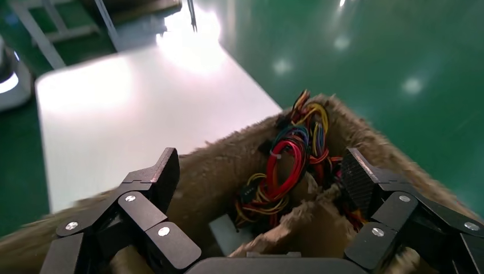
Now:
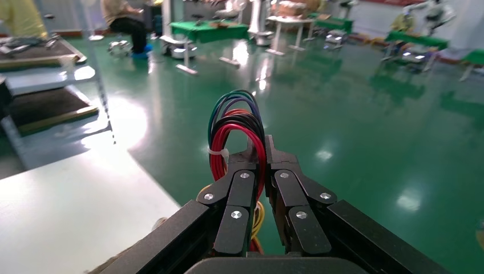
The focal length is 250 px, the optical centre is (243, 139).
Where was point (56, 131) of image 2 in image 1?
[144, 21]
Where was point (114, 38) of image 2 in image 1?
out of view
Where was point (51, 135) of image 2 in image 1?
[139, 27]
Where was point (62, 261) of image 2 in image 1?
[163, 141]
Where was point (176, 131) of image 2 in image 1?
[258, 35]
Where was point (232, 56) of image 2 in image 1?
out of view
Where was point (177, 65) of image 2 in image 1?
out of view
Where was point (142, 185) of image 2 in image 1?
[236, 78]
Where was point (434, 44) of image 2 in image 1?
out of view
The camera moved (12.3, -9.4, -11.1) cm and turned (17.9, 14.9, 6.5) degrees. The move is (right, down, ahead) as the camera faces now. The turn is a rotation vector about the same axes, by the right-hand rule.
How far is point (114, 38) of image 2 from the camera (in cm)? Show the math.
Match in image 1: out of view, so can't triangulate
Depth by eye ~ 455.4 cm
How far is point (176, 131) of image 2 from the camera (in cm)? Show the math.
Match in image 1: (258, 35)
Lens distortion: small
With the camera's turn undone = (258, 35) rotated by (-17.9, -14.9, -6.5) degrees = (186, 120)
Shift in y = 120 - 131 = -11 px
Pixels from centre = 120 - 139 = -19 px
Depth = (focal length * move down - pixels from centre * move ahead) / shift = (250 * (-9.4) - (-19) * (-11.1)) / (-11) = (-2350 - 210.9) / (-11) = -2560.9 / (-11) = 232.8 cm
